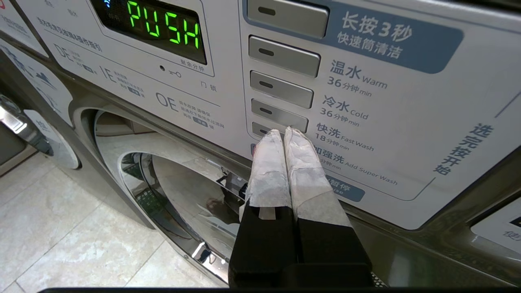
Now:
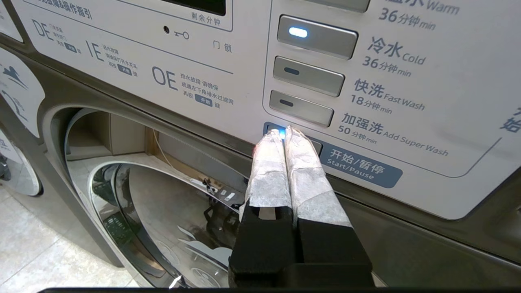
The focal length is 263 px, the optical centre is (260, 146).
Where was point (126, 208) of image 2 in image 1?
[154, 185]
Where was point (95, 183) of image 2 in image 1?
[124, 165]
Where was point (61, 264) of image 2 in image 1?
[104, 225]
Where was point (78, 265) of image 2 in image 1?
[118, 226]
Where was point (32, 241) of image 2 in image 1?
[78, 205]
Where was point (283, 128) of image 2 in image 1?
hidden
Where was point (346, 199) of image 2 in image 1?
hidden
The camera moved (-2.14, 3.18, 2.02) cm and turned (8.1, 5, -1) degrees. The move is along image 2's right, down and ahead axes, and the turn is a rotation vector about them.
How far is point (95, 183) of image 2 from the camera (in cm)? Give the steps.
Same point in image 1: (124, 165)
Lens distortion: small
With the camera's turn undone = (124, 165) rotated by (-8.1, -5, 1) degrees = (90, 202)
Disparity in y = 202 - 183 = 19 px
Pixels from centre = 202 - 146 = 56 px
Depth = (focal length * move down - pixels from centre * move ahead) / disparity = (263 * 3.18 - 56 * 2.02) / 19 = (836.34 - 113.12) / 19 = 723.22 / 19 = 38.1 cm
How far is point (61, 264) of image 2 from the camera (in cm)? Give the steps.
Same point in image 1: (104, 225)
Lens distortion: small
With the camera's turn undone = (104, 225) rotated by (-8.1, -5, 1) degrees = (59, 271)
Disparity in y = 271 - 264 = 7 px, too small to triangulate
Estimated depth ~ 88.9 cm
